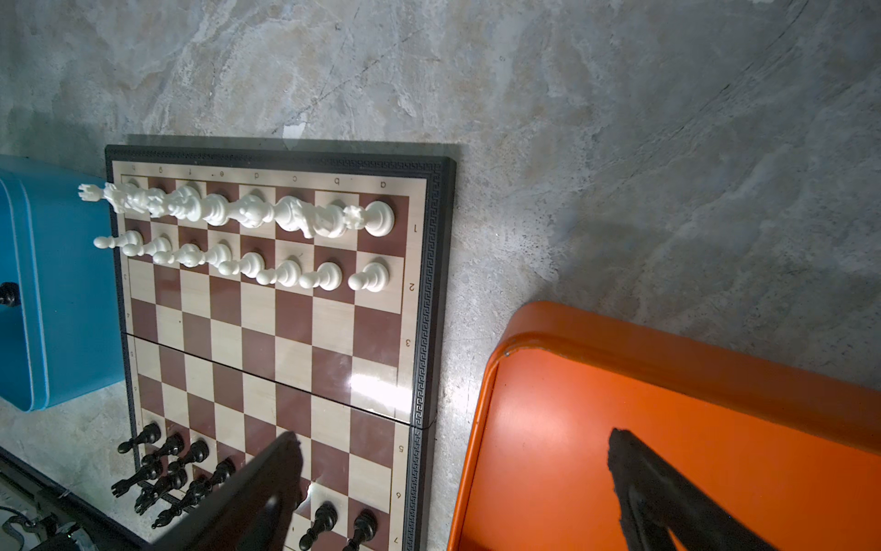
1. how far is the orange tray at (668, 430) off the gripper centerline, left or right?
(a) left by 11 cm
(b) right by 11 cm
(b)
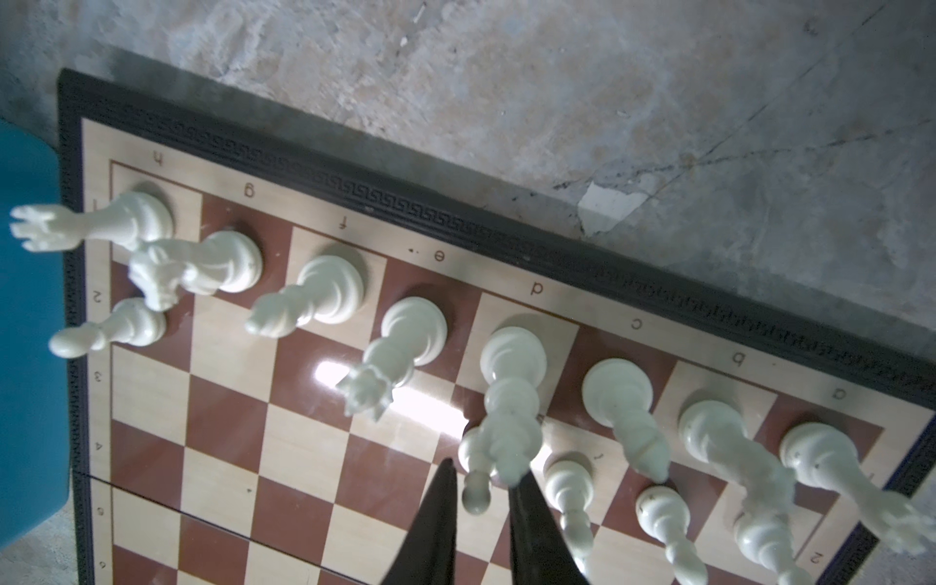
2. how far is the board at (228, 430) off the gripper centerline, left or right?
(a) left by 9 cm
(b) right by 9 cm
(a)
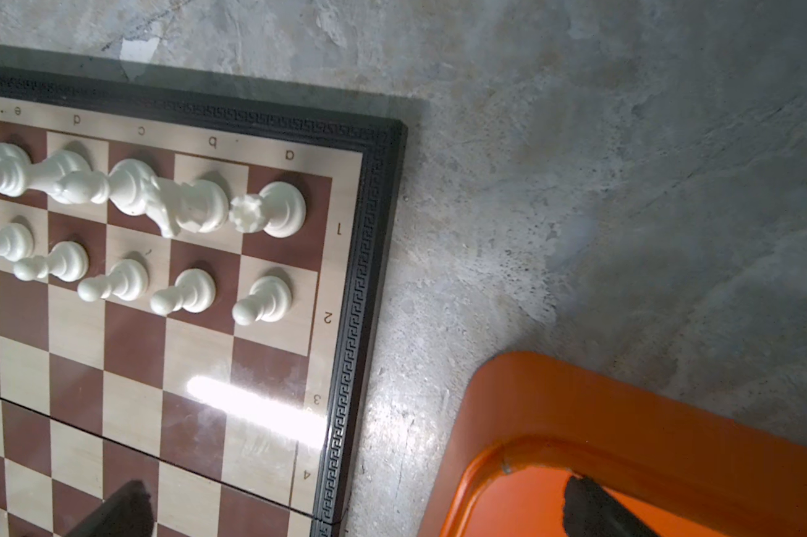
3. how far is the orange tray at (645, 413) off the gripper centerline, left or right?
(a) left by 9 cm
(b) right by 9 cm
(b)
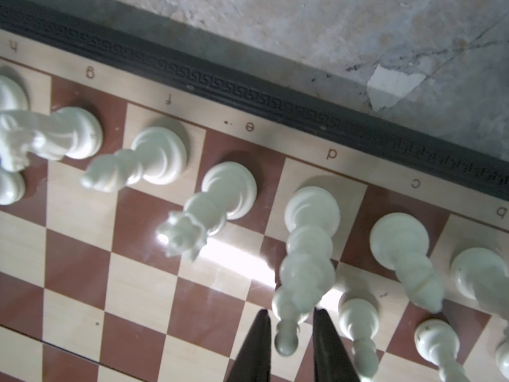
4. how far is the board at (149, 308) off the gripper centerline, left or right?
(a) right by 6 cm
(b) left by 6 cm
(b)
